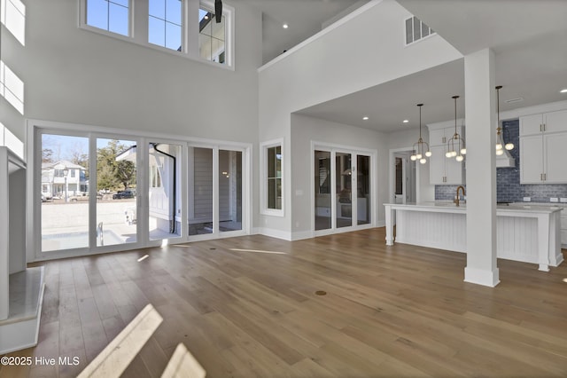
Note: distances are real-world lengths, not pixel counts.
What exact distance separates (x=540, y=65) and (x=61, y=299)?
682cm

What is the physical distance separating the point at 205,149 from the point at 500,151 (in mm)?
5815

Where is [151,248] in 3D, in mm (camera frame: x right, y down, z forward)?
(-2647, 1203, 5820)

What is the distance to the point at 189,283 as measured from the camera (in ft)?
12.1

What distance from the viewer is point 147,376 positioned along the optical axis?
185 cm

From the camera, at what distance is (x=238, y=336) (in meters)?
2.34

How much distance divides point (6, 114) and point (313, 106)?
17.4 ft

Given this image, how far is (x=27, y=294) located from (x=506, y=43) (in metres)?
5.74

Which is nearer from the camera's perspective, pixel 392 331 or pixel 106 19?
pixel 392 331

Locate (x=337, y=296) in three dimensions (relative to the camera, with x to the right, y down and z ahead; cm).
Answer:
(60, 119, 319)

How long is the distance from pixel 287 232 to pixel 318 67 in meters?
3.63

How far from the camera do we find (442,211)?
5.00 metres

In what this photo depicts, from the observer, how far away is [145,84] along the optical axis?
232 inches

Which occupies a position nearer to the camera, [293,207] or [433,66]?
[433,66]

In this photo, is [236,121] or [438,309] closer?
[438,309]

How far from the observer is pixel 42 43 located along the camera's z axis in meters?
4.91

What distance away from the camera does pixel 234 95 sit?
7.17 metres

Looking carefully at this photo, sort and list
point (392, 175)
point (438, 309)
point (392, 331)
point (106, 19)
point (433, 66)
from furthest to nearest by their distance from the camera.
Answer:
1. point (392, 175)
2. point (106, 19)
3. point (433, 66)
4. point (438, 309)
5. point (392, 331)

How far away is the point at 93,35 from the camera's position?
17.6ft

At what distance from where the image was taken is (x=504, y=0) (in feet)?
8.70

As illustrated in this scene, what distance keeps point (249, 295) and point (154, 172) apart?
392 cm

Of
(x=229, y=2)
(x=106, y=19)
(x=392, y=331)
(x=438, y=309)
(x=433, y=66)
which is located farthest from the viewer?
(x=229, y=2)

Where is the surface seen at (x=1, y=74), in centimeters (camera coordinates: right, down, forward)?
(-440, -179, 451)
